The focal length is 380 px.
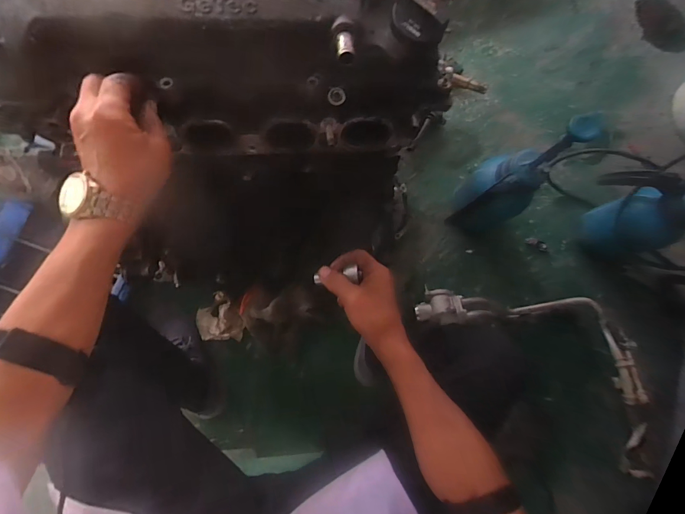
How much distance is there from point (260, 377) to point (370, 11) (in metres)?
0.755

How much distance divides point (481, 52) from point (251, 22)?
898 mm

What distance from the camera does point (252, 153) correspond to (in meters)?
0.439

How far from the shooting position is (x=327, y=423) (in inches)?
34.26

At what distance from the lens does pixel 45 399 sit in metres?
0.291

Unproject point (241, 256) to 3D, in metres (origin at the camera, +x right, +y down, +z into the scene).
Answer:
(-0.198, -0.002, 0.735)

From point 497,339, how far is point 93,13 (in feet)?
3.192

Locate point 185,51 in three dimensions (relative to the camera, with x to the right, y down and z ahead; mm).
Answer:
(-144, -189, 346)

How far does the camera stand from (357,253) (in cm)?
46.6

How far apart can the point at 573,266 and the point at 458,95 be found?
55.2 cm

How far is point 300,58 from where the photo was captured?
36.8cm

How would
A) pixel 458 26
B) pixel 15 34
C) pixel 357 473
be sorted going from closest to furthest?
pixel 15 34 → pixel 357 473 → pixel 458 26

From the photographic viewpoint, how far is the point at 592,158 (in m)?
1.022

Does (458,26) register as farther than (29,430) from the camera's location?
Yes

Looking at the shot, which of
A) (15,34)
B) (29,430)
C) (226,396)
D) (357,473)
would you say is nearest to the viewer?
(29,430)

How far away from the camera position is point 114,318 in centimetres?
49.7

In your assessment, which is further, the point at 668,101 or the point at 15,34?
the point at 668,101

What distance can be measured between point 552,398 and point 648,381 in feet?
0.778

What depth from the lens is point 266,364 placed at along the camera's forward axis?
0.881 m

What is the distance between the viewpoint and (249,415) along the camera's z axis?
2.818 feet

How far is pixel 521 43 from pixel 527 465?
1.140 meters

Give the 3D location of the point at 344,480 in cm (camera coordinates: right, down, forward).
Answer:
(0.2, 26.1, 43.9)

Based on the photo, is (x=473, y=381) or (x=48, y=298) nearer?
(x=48, y=298)
